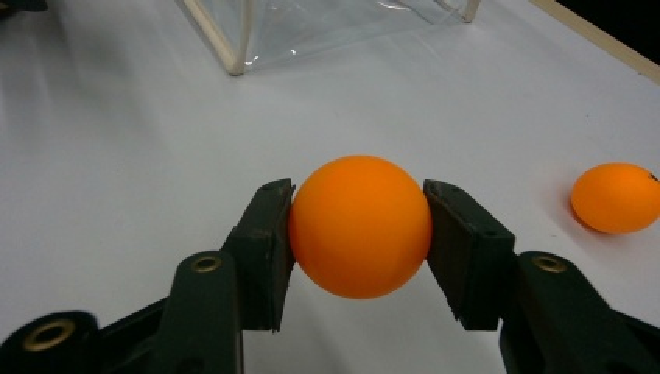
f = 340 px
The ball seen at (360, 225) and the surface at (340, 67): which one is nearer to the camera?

The ball seen at (360, 225).

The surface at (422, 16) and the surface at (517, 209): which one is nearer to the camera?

The surface at (517, 209).

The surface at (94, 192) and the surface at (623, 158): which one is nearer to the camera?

The surface at (94, 192).

